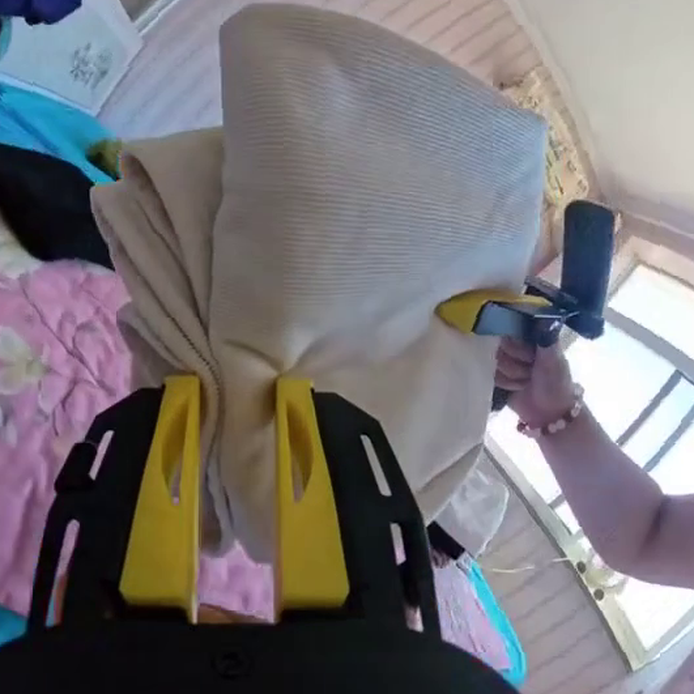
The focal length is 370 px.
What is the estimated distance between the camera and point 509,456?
98.67 inches

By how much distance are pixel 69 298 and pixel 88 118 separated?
66.61 inches

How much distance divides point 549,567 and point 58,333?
2.485 metres

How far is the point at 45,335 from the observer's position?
320 mm

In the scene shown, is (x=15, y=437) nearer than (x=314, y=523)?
No

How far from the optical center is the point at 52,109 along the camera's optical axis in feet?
3.255

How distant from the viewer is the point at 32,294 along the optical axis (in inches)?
13.59

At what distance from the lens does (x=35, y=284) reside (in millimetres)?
367

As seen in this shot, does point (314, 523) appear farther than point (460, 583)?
No

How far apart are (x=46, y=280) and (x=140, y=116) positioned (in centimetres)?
206.0

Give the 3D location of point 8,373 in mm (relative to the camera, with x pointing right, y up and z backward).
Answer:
(-313, -20, -245)

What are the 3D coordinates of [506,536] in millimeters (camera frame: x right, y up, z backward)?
(1020, -1090, -1994)

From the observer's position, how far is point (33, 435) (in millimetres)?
238

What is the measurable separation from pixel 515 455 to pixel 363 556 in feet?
9.083

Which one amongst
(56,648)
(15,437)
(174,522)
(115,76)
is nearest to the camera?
(56,648)

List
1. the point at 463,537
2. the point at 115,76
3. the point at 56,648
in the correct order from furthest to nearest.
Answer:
the point at 115,76, the point at 463,537, the point at 56,648

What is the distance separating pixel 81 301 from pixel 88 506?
531 millimetres

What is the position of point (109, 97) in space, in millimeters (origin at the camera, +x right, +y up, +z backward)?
(-1315, 1577, -1624)

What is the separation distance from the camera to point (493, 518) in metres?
1.148

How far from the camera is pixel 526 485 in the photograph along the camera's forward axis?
2185 mm

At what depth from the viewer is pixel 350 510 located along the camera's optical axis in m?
0.077

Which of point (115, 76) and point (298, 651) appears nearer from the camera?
point (298, 651)

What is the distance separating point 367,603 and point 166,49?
102.29 inches
